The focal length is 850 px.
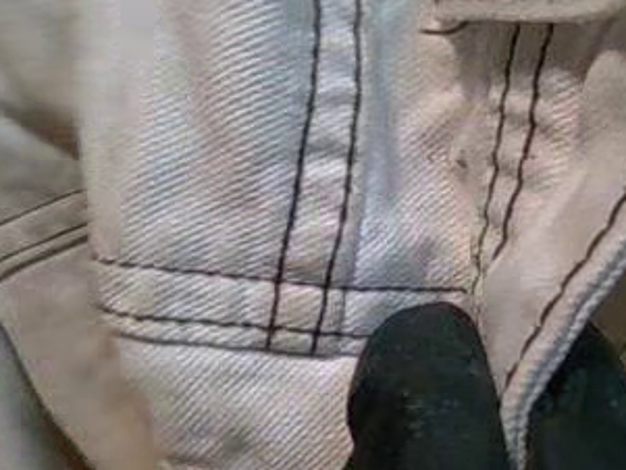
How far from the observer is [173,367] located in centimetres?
10.1

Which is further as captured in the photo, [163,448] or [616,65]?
[163,448]

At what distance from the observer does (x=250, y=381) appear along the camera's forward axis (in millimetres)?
100

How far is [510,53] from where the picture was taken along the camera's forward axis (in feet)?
0.308

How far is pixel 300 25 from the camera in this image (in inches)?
3.73

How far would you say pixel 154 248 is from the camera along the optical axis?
99mm

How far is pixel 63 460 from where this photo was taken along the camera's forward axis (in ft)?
0.595

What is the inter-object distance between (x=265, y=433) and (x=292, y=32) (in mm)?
47

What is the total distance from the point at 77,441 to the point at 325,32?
10.9 cm

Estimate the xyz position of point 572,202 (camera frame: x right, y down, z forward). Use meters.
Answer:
(0.026, -0.003, 0.081)

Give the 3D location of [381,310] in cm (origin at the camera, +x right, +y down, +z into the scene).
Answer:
(0.8, 0.9, 9.7)

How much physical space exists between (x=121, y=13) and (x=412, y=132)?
0.117ft

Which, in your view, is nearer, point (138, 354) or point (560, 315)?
point (560, 315)

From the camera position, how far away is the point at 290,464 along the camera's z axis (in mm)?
102

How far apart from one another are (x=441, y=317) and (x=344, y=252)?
1.5 centimetres

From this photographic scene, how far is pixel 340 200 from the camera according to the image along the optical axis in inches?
3.83

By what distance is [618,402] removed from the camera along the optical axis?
2.58 inches

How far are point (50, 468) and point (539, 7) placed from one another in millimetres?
142

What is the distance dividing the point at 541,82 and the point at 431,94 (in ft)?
0.049

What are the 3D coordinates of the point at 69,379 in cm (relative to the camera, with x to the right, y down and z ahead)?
(-4.6, 2.8, 16.7)
